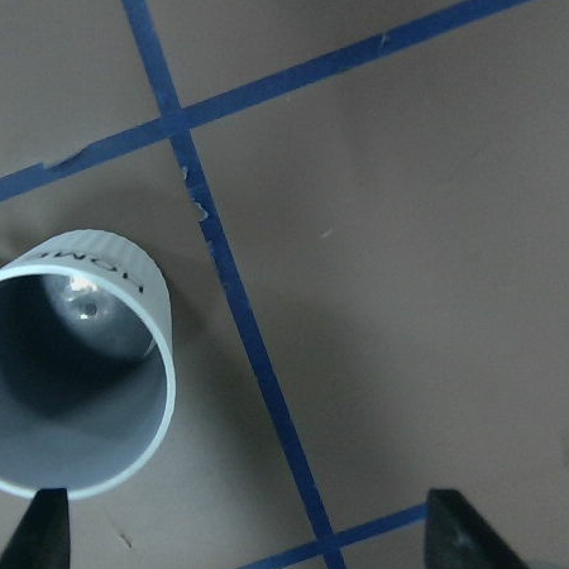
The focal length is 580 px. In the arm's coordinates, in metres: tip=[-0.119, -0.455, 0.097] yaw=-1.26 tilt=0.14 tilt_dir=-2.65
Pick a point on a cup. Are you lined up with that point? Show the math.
Cup: pixel (41, 354)
Going straight down, the gripper lands at: (219, 365)
Gap right in the image ≈ -0.078 m
Gap up in the image ≈ 0.008 m
Image right, in the arm's axes = (cos(yaw), sin(yaw)) = (cos(-1.26), sin(-1.26)) = (0.306, -0.952)
Image up, in the arm's axes = (-sin(yaw), cos(yaw)) = (0.952, 0.306)
Move = gap right × image right + gap up × image up = -0.078 × (0.306, -0.952) + 0.008 × (0.952, 0.306) = (-0.016, 0.077) m
New position = tip + move = (-0.119, -0.455) + (-0.016, 0.077) = (-0.135, -0.378) m
Length of the move = √((-0.016)² + 0.077²) = 0.079 m
Lined up (within 0.02 m)? 0.079 ≥ 0.02, so no
